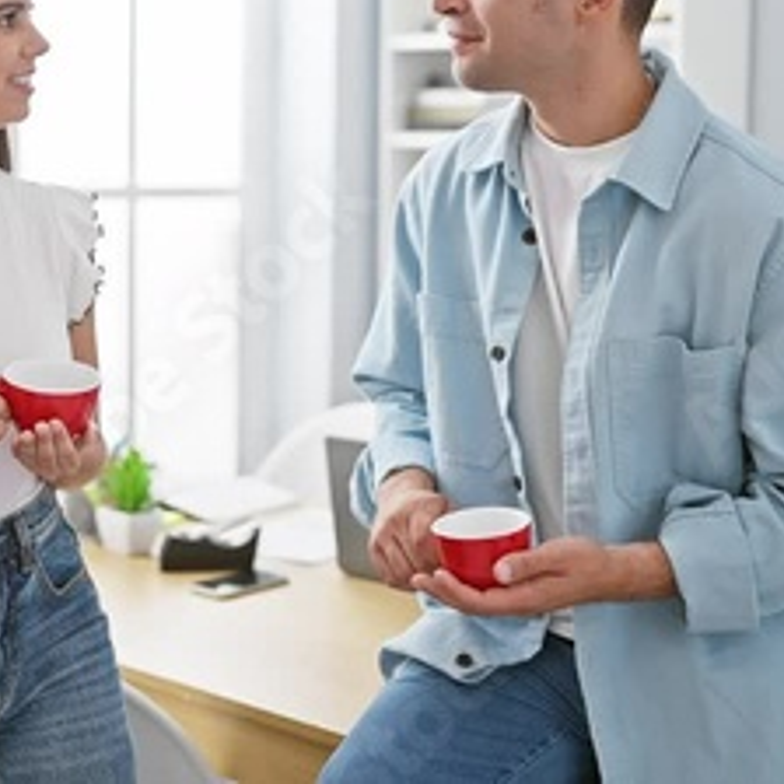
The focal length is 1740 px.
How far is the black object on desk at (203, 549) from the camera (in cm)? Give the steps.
Endpoints: (159, 548), (257, 549)
Actual size ≈ 14.3 cm
Size in pixels = sqrt((257 - 159)^2 + (549 - 548)^2) = 98 px
Depth = focal length * actual size / size in pixels = 1740 * 14.3 / 98 = 253.9 cm
